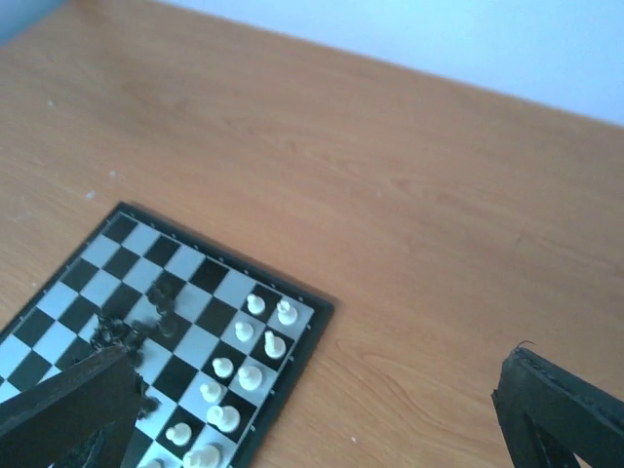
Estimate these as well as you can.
How far are the surface at [398, 172] and the surface at [595, 206] from each other? 8.2 inches
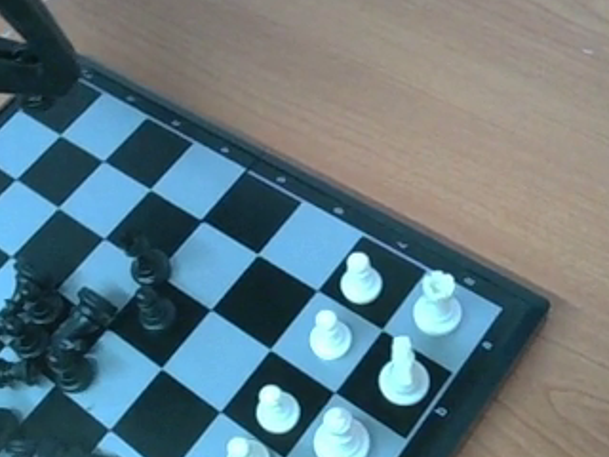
How far are the surface at [50, 19] and the surface at [276, 40] from each other? 6.3 inches
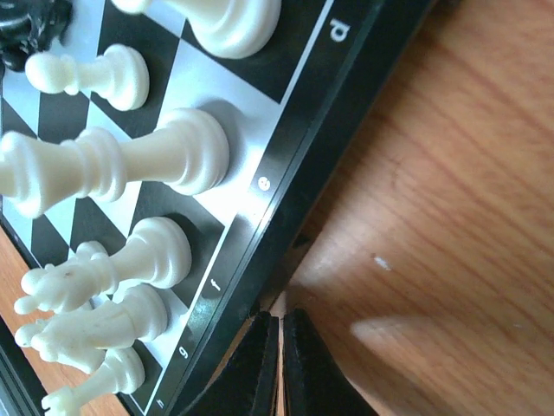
How far are the surface at [135, 211] and the surface at [234, 178] from each other? 1.8 inches
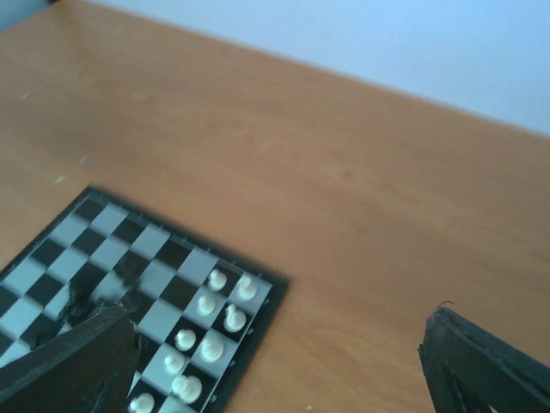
How far are the surface at [531, 102] and the surface at [236, 348] from each other? 18.8 inches
